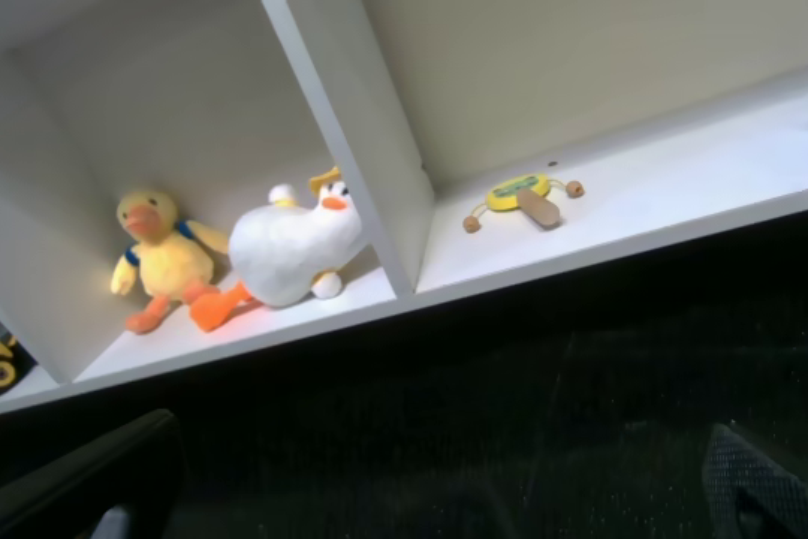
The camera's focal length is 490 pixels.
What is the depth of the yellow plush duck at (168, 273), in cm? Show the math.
Real span ≈ 10.7 cm
Edges: (165, 315), (174, 204)
Span in pixels = √((174 - 165)² + (315 - 204)²) = 111 px
Depth = focal length · real span / span in pixels = 490 · 10.7 / 111 = 47.2 cm
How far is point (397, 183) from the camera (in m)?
0.350
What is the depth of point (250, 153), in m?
0.453
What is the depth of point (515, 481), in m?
0.280
